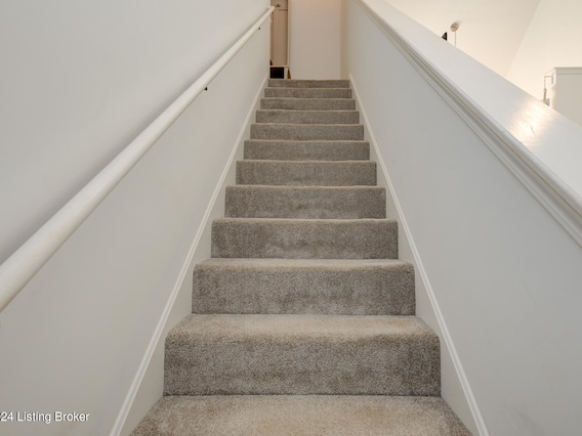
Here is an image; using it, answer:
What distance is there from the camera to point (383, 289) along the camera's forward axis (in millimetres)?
1426

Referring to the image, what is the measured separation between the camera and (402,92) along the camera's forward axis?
1661mm

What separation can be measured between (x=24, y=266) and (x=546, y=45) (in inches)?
202

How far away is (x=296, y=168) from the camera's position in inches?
86.5

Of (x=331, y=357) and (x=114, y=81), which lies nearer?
(x=114, y=81)

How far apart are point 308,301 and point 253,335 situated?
0.29 meters

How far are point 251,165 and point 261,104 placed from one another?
1.13m

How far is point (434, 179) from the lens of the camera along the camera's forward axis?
125 cm

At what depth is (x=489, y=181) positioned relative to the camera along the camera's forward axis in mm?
877

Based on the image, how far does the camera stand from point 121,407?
985 mm

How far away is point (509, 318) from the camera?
2.61 feet

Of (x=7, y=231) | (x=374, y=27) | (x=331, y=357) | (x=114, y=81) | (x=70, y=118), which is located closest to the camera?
(x=7, y=231)

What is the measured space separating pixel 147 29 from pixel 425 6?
427 centimetres

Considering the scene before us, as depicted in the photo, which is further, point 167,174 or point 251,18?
point 251,18

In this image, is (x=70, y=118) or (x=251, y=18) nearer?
(x=70, y=118)

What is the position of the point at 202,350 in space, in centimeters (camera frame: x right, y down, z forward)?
(-27, 40, 120)

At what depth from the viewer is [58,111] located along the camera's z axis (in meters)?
0.74

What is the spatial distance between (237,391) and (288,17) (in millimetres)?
5138

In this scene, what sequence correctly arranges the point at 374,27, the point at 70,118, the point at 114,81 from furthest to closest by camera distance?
1. the point at 374,27
2. the point at 114,81
3. the point at 70,118

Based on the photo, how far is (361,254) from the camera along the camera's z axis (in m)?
1.68

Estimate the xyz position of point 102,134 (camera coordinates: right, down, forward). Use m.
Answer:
(-0.41, -0.18, 0.87)

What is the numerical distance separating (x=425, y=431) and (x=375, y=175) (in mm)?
1424

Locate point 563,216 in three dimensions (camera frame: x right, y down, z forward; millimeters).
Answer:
(436, -2, 609)
